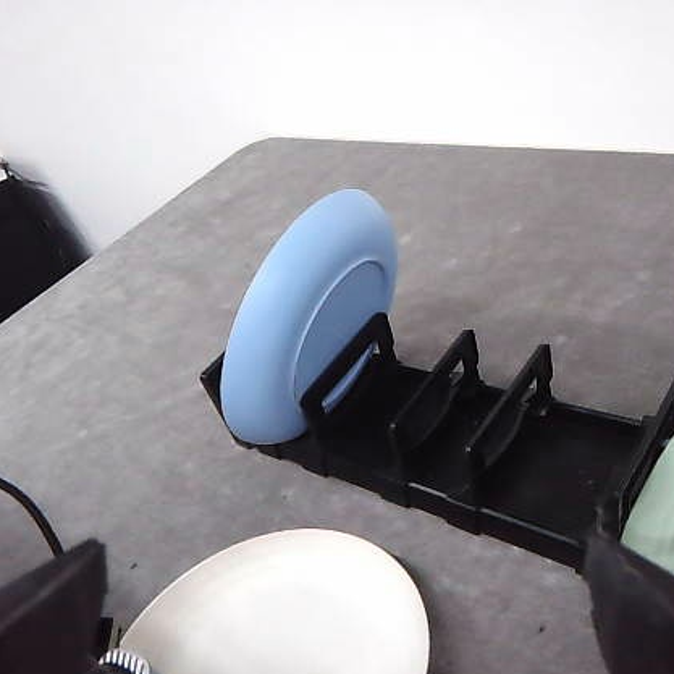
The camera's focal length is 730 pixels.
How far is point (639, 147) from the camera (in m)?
0.771
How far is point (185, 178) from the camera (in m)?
1.319
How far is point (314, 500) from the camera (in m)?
0.548
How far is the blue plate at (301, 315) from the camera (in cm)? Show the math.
True span ≈ 18.6 cm
Edges: (227, 425), (382, 207)
Span in pixels = √((382 - 227)² + (425 - 207)²) = 267 px
Distance = focal length · true span / span in pixels = 730 · 18.6 / 267 = 50.9 cm
